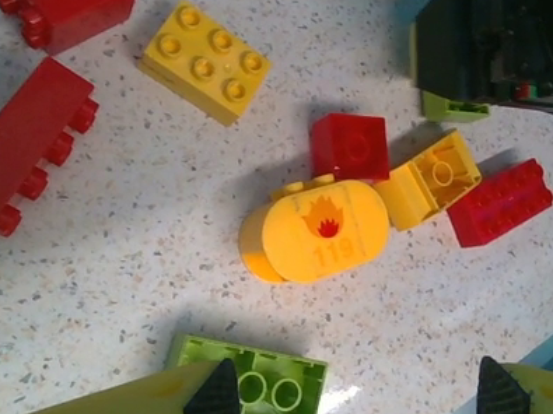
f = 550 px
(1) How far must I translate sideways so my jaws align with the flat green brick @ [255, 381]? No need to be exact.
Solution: Estimate: 4 cm left.
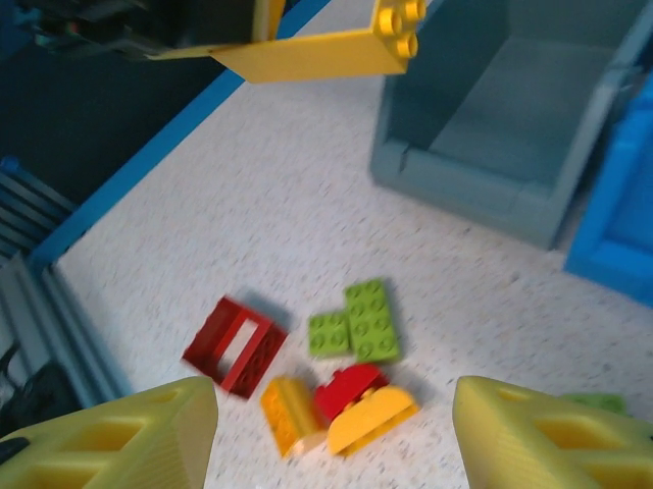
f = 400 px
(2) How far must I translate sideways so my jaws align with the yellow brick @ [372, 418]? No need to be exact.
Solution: Estimate: 3 cm right.
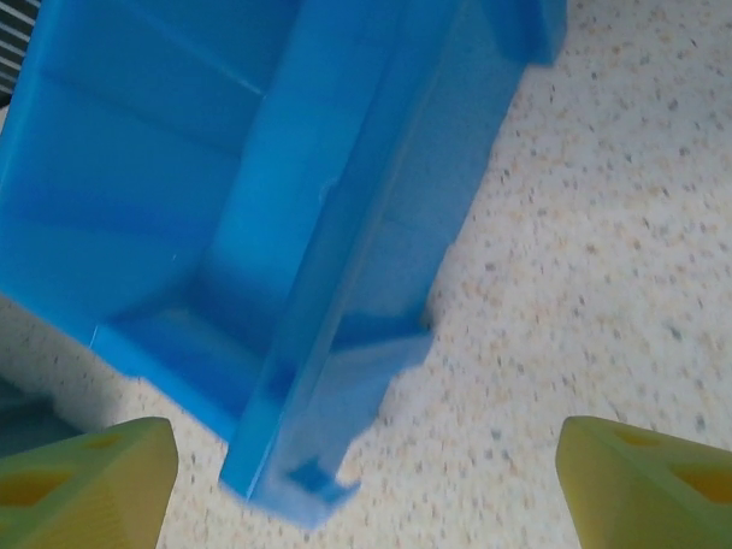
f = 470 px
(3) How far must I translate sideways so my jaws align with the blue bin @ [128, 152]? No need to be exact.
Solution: Estimate: 10 cm left.
